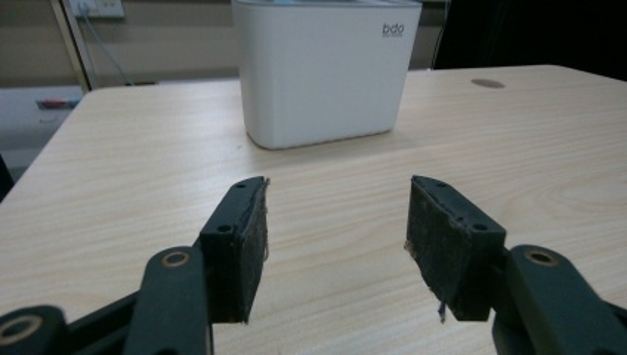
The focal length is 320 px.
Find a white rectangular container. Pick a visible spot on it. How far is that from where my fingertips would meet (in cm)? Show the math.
Where the fingertips would meet: at (340, 199), depth ~ 11.4 cm
White rectangular container: at (326, 49), depth ~ 23.8 cm
Ahead = object depth - fingertip depth = 23.8 - 11.4 = 12.4 cm
Right of the fingertips ~ 0.0 cm
Down from the fingertips ~ -10.3 cm
Total distance = sqrt(ahead**2 + right**2 + down**2) = sqrt(12.4**2 + 0.0**2 + (-10.3)**2) = 16.1 cm
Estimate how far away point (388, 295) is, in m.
0.154
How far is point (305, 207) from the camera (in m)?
0.208
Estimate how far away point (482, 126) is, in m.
0.345
